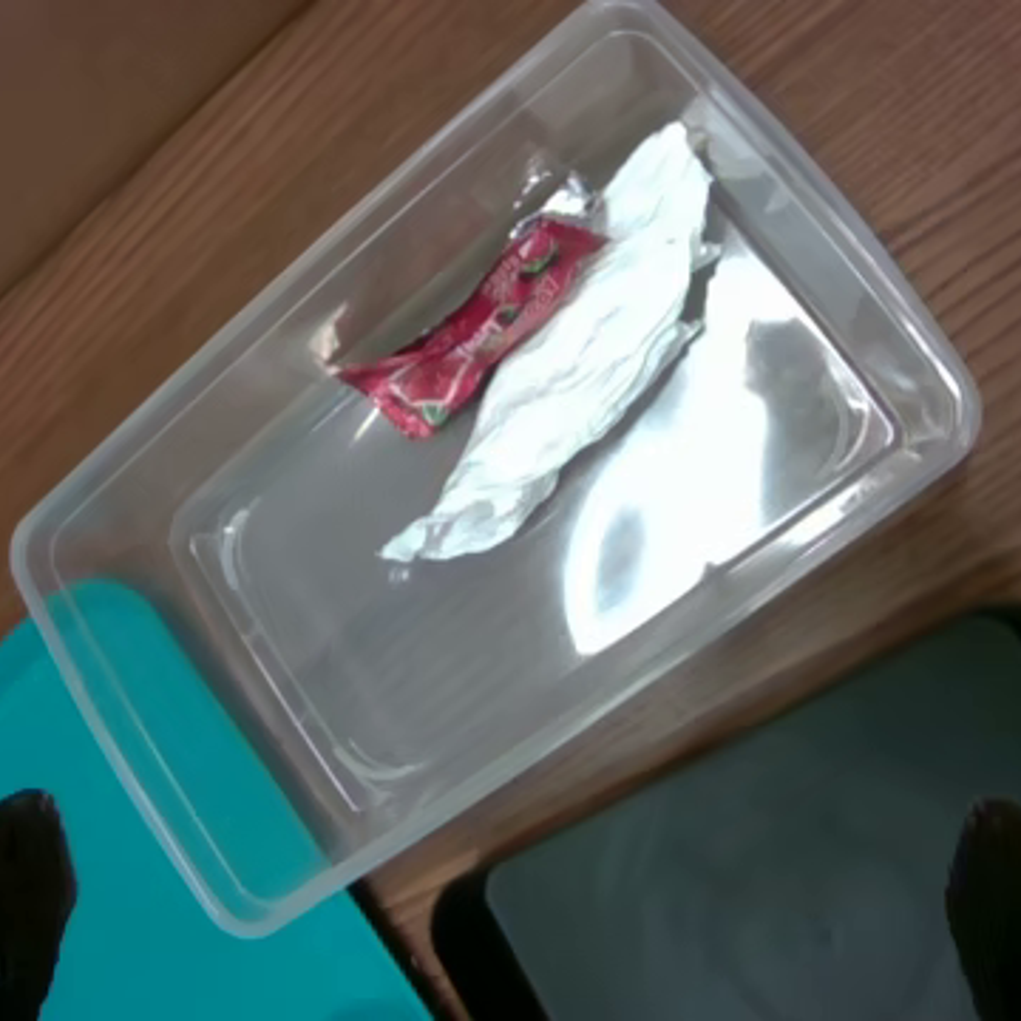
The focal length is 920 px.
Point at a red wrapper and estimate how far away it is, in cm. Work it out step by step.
Pixel: (455, 338)
Endpoints: (379, 406), (596, 233)
Size in the image = sqrt((596 - 379)^2 + (406 - 233)^2) = 278 px
True size ≈ 12.0 cm
Distance from the camera = focal length * true size / size in the image = 920 * 12.0 / 278 = 39.7 cm
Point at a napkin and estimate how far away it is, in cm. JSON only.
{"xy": [571, 358], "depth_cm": 36.1}
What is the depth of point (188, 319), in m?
0.464
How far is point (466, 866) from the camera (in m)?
0.416
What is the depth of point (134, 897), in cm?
46.8
